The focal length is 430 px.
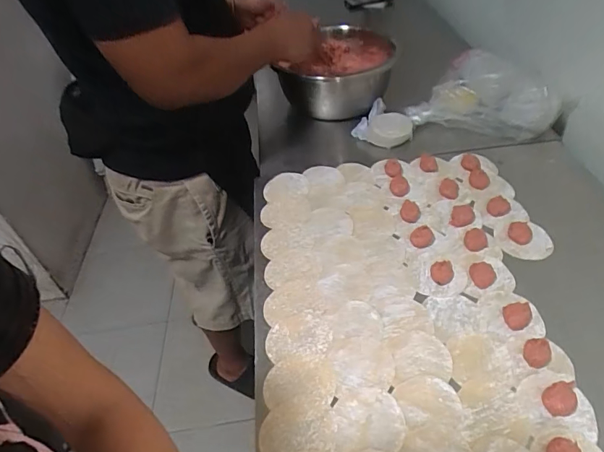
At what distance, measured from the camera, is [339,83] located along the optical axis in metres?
0.83

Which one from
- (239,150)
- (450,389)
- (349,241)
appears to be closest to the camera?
(450,389)

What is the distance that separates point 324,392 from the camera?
504 mm

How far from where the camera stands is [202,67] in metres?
0.71

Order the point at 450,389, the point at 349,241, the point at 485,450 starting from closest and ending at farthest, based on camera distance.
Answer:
the point at 485,450, the point at 450,389, the point at 349,241

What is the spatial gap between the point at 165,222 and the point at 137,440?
66.0cm

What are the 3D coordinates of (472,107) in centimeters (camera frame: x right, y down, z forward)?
(33.4, -23.2, 81.3)

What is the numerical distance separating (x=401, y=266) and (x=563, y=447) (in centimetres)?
29.4

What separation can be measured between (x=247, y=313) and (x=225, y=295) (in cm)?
9.4

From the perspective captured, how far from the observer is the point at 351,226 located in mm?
699

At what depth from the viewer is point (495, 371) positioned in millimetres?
497

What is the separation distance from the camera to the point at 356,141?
0.87m

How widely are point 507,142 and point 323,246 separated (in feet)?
1.42

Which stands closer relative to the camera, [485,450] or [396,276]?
[485,450]

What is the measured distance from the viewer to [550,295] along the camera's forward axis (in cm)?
55.4

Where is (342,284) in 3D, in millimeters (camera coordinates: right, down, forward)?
(59, 85, 615)

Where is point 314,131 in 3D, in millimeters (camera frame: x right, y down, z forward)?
(32, -237, 1065)

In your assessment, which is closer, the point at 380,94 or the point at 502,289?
the point at 502,289

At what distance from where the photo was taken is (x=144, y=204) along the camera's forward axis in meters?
0.92

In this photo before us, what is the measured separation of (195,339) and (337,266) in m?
1.00

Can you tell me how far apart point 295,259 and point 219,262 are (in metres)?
0.38

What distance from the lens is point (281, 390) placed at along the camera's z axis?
516 mm

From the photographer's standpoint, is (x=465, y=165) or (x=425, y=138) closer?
(x=465, y=165)
